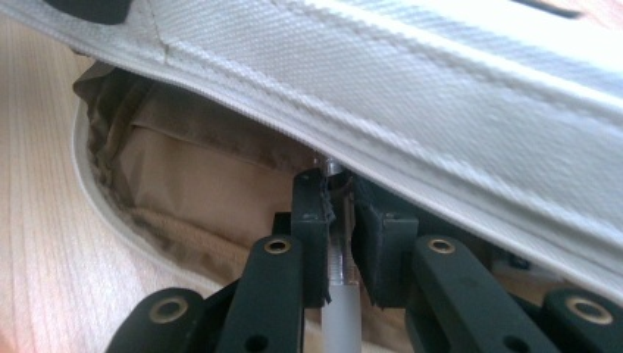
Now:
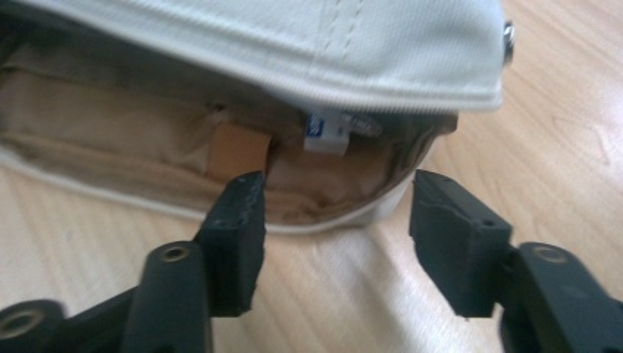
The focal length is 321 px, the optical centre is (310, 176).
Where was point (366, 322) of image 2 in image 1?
out of view
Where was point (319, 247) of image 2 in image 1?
out of view
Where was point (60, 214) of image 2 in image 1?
hidden
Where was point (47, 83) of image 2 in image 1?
[177, 144]
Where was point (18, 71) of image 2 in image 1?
[146, 126]
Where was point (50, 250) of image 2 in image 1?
out of view
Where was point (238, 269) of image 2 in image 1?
on the gripper
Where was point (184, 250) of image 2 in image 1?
on the gripper
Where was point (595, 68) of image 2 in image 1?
out of view
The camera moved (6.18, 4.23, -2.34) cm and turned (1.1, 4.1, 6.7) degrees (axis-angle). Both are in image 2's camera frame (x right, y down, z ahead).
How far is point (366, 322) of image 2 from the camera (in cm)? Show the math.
In image 1: out of view, so can't triangulate
Estimated depth ~ 12.1 cm
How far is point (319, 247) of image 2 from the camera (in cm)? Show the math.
In image 1: out of view, so can't triangulate
Estimated depth ~ 13.2 cm
